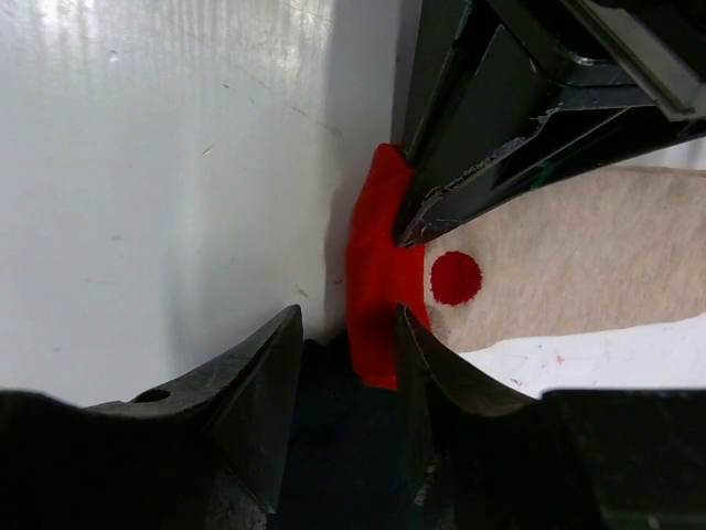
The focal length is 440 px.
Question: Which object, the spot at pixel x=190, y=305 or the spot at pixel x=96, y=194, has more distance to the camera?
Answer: The spot at pixel x=190, y=305.

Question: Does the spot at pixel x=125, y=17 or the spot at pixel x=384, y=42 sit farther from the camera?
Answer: The spot at pixel x=384, y=42.

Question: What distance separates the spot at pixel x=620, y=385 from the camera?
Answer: About 9.8 inches.

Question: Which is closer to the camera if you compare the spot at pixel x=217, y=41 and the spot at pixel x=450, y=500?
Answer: The spot at pixel x=450, y=500.

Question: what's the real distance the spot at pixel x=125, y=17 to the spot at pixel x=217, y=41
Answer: About 1.0 inches.

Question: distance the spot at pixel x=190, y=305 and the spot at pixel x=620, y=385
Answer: About 9.4 inches.

